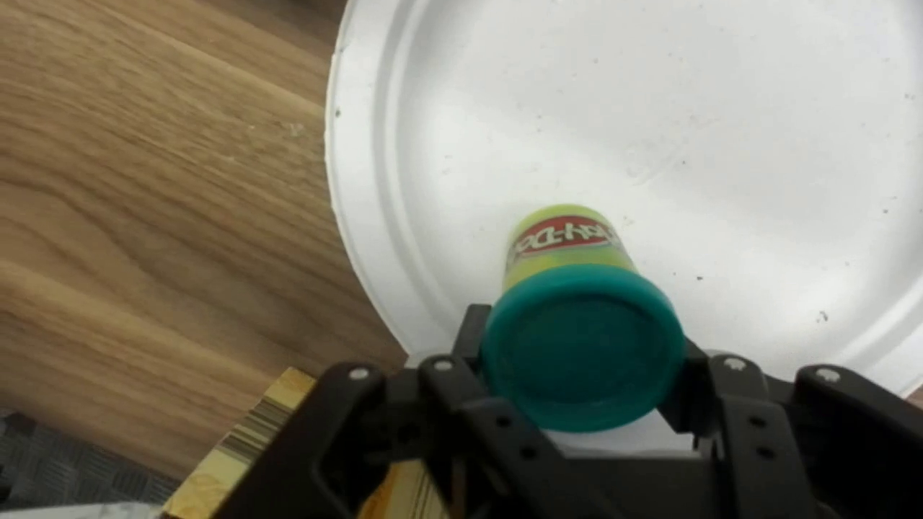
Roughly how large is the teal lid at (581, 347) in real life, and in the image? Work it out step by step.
Actual size ≈ 5.0 cm
Edge pixels: (482, 347), (683, 347)
Size in the image = 683 - 482 = 201 px
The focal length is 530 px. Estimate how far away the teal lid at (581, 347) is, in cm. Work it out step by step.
Depth = focal length × actual size / size in the image = 530 × 5.0 / 201 = 13.2 cm
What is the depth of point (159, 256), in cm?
20.3
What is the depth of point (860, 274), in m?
0.180
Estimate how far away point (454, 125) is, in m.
0.181
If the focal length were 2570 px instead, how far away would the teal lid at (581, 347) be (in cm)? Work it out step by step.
Depth = focal length × actual size / size in the image = 2570 × 5.0 / 201 = 63.9 cm
